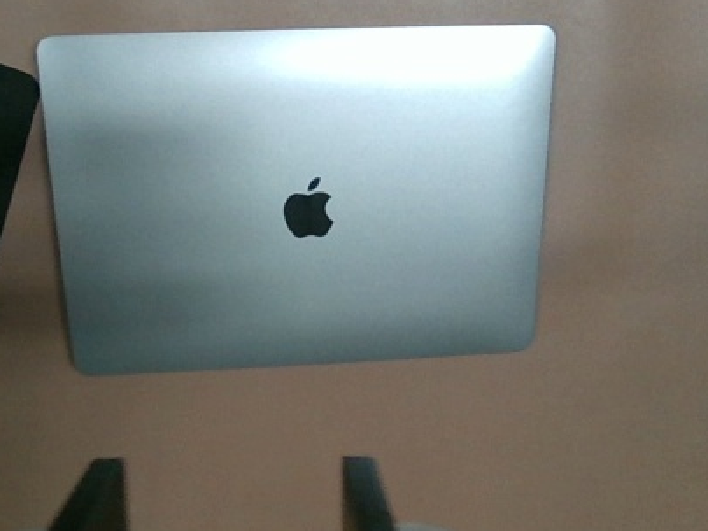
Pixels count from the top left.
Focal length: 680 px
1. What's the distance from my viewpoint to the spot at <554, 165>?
0.442 meters
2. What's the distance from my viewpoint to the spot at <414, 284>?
0.445 meters
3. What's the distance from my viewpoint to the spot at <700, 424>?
0.524 meters
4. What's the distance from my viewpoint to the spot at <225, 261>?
0.417 meters
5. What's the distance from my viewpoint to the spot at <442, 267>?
0.444 meters
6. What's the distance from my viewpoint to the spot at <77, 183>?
0.386 meters
